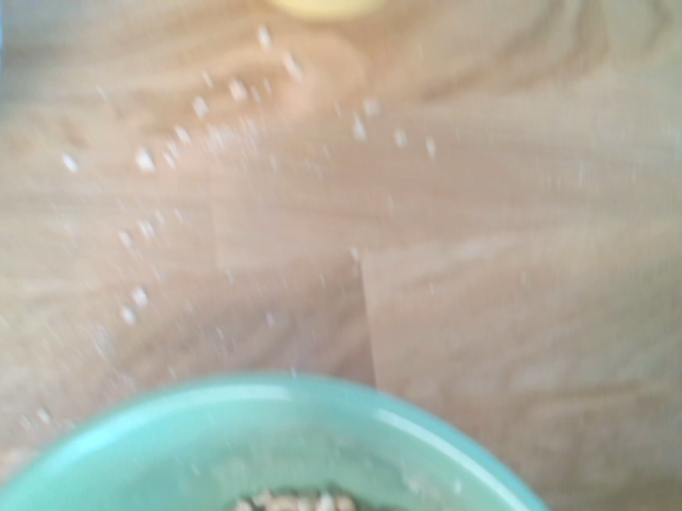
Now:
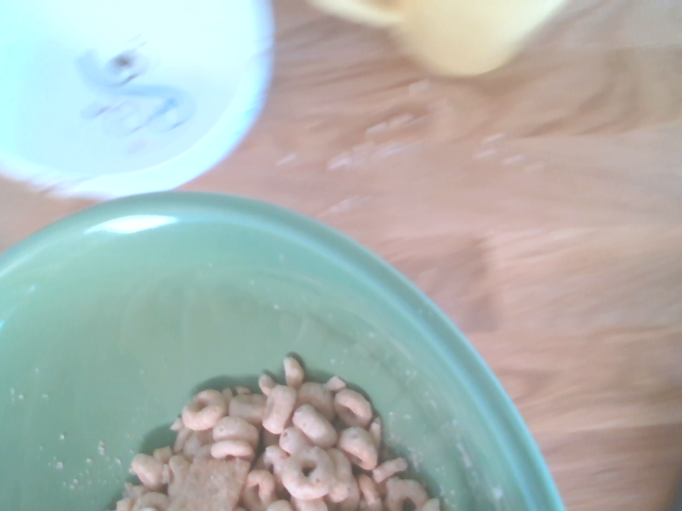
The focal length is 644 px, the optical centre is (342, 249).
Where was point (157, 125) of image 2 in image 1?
out of view
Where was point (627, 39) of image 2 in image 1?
out of view
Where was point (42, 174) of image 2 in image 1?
out of view
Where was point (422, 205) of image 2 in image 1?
[274, 216]
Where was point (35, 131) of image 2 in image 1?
out of view
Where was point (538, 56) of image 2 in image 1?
out of view
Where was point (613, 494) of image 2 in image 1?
out of view
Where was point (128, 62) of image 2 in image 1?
out of view
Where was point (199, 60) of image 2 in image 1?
out of view
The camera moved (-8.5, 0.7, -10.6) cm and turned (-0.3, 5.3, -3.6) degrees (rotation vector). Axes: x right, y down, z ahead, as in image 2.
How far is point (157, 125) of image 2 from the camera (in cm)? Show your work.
Match in image 1: out of view, so can't triangulate
Estimated depth ~ 31.7 cm
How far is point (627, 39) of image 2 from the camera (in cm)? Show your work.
Match in image 1: out of view, so can't triangulate
Estimated depth ~ 35.6 cm
